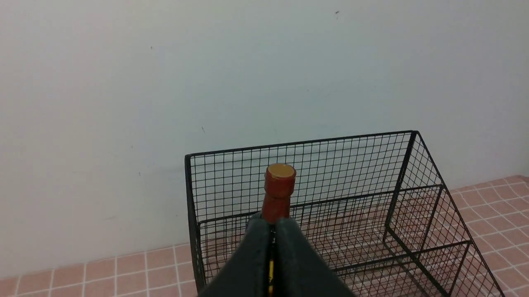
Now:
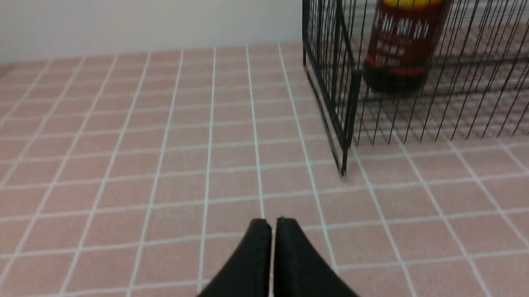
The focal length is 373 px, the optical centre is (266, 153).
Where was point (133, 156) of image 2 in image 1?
out of view
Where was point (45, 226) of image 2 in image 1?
out of view
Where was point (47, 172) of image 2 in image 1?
out of view
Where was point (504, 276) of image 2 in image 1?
out of view
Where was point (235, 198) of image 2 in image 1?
out of view
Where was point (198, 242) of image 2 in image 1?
out of view
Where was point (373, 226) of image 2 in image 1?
out of view
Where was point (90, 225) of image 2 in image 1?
out of view
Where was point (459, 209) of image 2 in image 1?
out of view
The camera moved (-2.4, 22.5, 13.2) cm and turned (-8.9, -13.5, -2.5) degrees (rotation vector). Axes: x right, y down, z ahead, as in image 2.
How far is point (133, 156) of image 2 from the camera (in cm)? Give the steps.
Same point in image 1: out of view, so can't triangulate
Depth ≈ 37.6 cm
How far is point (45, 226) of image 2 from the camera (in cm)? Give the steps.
Same point in image 1: out of view, so can't triangulate
Depth ≈ 30.6 cm
